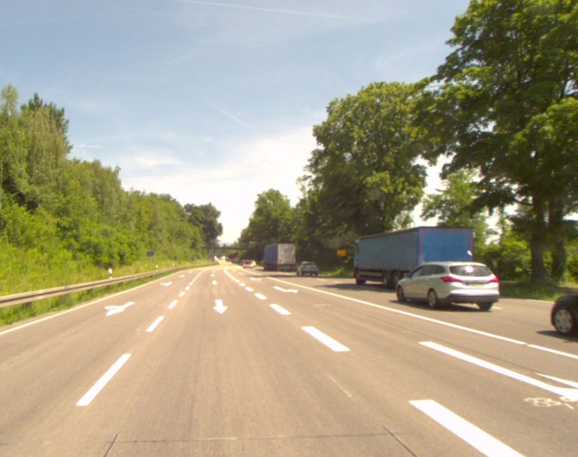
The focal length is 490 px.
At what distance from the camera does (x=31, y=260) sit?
83.7 feet

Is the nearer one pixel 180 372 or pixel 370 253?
pixel 180 372

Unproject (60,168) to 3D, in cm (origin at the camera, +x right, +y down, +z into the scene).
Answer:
(-2203, -577, 4470)

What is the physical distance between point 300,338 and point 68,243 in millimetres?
35421

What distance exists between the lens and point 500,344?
9.75 metres

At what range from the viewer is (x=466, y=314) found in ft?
50.0

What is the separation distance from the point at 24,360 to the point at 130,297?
49.6 feet

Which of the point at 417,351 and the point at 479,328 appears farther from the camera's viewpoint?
the point at 479,328

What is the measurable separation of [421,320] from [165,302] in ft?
35.9

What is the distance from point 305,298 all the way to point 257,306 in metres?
3.57

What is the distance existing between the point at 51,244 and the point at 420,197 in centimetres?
3213

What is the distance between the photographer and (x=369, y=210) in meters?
48.7

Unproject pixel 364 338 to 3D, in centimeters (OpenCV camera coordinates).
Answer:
(143, 225, 1030)

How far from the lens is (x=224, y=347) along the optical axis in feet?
30.6

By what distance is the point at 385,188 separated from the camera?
4563 cm

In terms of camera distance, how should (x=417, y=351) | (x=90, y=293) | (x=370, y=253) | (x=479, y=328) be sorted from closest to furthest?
(x=417, y=351) < (x=479, y=328) < (x=90, y=293) < (x=370, y=253)

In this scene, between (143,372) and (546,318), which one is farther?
(546,318)

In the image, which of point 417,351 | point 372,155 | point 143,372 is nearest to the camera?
point 143,372

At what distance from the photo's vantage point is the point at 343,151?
4705 cm

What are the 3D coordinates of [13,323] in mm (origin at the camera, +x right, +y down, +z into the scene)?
(-7947, 2706, 12857)

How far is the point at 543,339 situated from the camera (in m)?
10.6

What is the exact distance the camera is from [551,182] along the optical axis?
26.6 metres

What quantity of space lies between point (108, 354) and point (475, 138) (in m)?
22.7
